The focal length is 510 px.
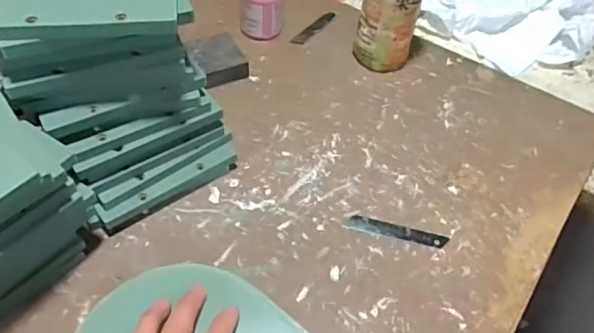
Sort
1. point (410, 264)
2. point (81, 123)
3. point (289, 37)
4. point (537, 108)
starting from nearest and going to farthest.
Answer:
point (81, 123) < point (410, 264) < point (537, 108) < point (289, 37)

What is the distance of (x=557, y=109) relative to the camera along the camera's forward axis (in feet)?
2.16

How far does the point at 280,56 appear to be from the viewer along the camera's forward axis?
695mm

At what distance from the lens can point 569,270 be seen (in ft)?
5.05

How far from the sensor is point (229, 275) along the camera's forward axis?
40.8 cm

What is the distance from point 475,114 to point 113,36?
1.462ft

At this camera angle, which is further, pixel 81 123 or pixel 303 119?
pixel 303 119

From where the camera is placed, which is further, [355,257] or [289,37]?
[289,37]

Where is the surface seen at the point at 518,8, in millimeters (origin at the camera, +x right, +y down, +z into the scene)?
(331, -236, 766)

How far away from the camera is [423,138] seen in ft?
2.00

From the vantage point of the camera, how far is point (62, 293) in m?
0.45

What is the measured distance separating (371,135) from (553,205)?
0.689ft

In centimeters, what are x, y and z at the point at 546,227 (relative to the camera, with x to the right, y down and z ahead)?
(25.8, 6.3, 53.2)

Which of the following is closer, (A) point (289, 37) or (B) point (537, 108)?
(B) point (537, 108)

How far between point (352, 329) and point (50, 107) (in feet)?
1.05

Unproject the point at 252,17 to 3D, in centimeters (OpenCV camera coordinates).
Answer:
(-5.9, -19.9, 68.0)

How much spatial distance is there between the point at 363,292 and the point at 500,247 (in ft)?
0.50

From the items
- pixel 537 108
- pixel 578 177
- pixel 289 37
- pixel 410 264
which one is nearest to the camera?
pixel 410 264

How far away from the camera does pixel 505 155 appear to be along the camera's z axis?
602 mm

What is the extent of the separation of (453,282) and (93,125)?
0.36 metres

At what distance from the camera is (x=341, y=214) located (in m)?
0.53

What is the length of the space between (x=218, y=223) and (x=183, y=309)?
0.15 meters

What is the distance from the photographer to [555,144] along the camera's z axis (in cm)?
61.9
